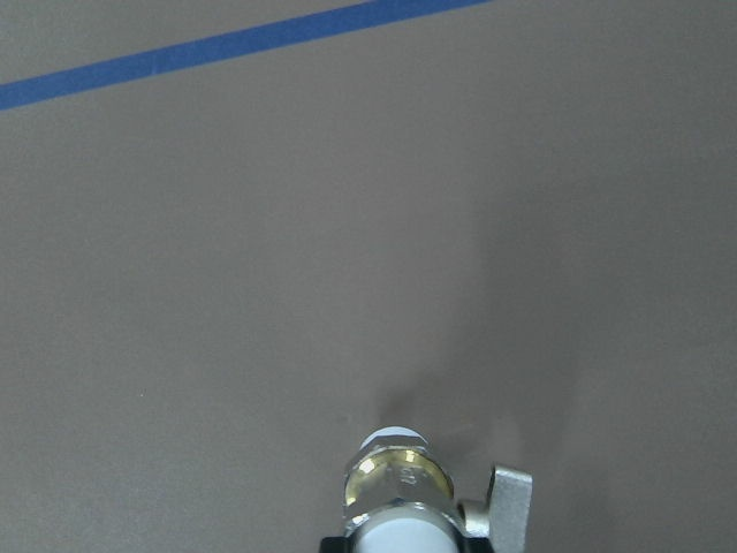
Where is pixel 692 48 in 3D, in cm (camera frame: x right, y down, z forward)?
(13.4, -9.5, 21.9)

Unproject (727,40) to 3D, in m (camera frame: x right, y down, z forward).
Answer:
(0.148, -0.098, 0.218)

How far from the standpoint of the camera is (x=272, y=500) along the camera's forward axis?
0.240 m

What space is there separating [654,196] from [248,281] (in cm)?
17.6

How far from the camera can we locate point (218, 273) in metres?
0.232

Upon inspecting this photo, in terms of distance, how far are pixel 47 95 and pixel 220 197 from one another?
85 mm

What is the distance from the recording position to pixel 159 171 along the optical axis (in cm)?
22.8

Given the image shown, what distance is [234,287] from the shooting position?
0.761ft

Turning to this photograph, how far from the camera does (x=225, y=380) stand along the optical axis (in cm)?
23.5

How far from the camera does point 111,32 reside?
0.224 m

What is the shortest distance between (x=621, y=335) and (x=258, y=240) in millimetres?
161

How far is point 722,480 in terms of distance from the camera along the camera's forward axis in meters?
0.234

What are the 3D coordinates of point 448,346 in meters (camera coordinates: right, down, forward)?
(0.035, 0.029, 0.232)

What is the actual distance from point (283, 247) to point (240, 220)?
0.022 metres

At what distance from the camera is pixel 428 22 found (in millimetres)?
221

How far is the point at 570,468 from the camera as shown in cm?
23.5

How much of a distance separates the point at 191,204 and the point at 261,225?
0.031m

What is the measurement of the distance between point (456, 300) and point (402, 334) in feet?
0.091
